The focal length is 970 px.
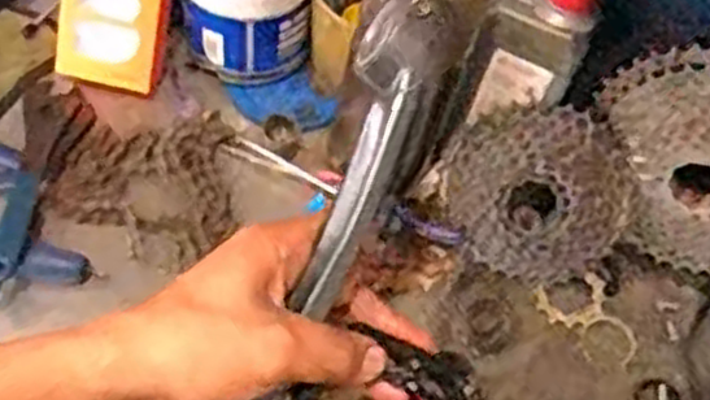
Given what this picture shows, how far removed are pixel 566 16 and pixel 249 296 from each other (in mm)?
313

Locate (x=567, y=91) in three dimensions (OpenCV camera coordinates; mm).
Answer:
(140, -72, 654)

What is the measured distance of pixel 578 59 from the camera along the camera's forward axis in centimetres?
63.9

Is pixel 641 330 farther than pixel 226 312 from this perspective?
Yes

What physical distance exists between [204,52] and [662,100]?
0.323 meters

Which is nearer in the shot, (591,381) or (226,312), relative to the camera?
(226,312)

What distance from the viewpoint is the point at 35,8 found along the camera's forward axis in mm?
760

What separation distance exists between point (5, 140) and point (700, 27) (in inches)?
19.05

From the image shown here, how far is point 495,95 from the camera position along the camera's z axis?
2.193 feet

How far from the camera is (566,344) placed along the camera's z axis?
2.229ft

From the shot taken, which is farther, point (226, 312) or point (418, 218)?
point (418, 218)

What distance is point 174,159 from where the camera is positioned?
700mm

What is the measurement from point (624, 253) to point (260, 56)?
0.989ft

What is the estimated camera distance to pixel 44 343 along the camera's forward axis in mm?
398

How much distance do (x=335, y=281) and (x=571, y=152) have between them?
27.7 centimetres

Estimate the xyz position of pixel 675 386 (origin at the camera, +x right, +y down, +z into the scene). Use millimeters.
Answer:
(215, 125, 678)

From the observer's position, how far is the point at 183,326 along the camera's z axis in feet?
1.331

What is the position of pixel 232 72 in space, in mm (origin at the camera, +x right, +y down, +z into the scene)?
(-93, -97, 727)

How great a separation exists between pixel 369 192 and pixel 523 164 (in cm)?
25.6

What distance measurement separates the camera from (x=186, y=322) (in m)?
0.406

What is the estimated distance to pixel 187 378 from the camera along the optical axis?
40.8cm
